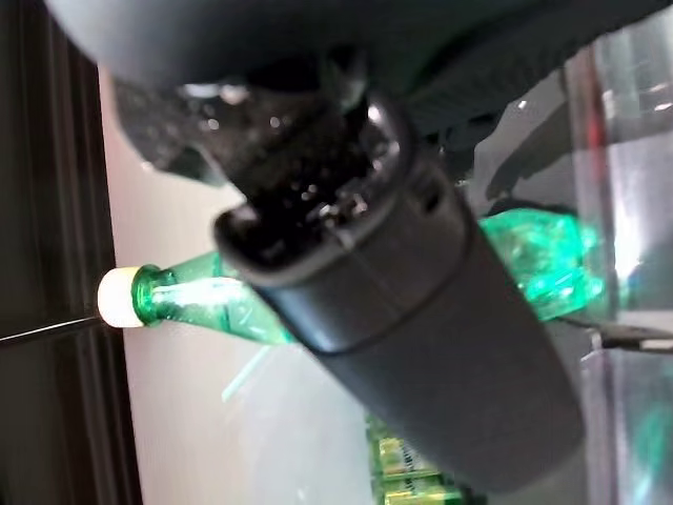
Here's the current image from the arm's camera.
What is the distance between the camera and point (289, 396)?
43.4 centimetres
